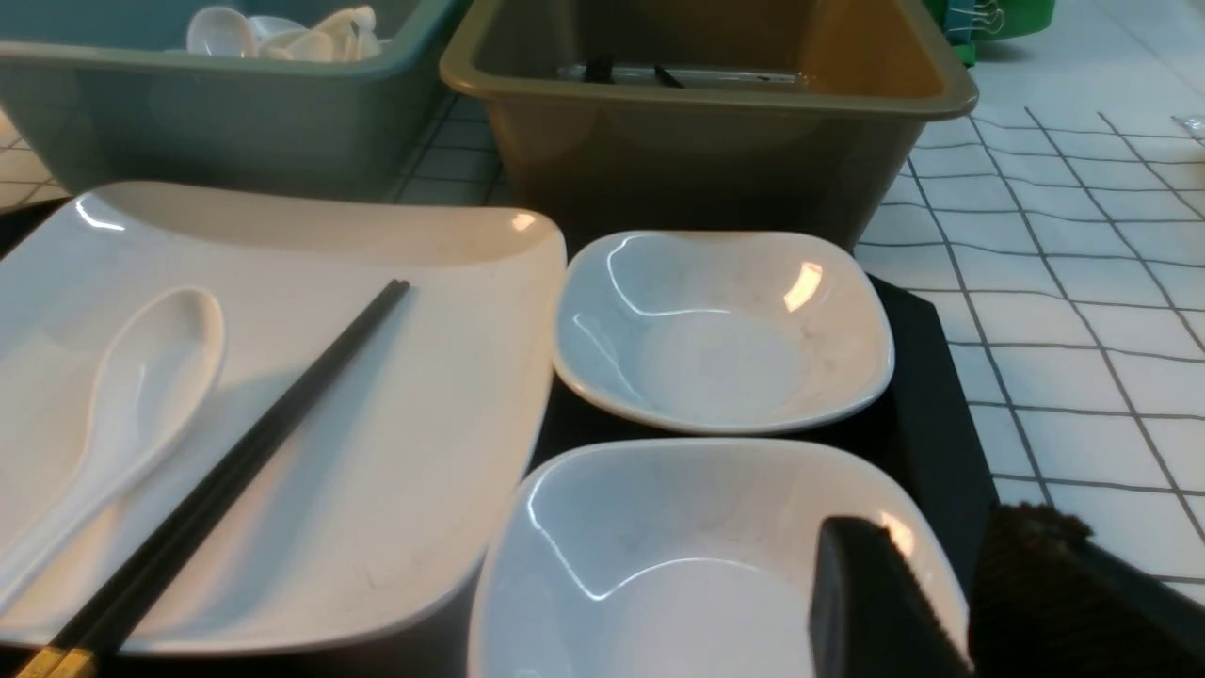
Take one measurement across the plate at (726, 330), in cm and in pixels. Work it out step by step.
True size ≈ 12.8 cm
Opposite edges: (557, 332), (891, 334)
Apparent size = √((891 − 557)² + (334 − 332)²) = 334 px
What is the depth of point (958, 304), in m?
0.418
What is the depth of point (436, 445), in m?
0.317
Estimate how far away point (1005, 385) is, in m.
0.372
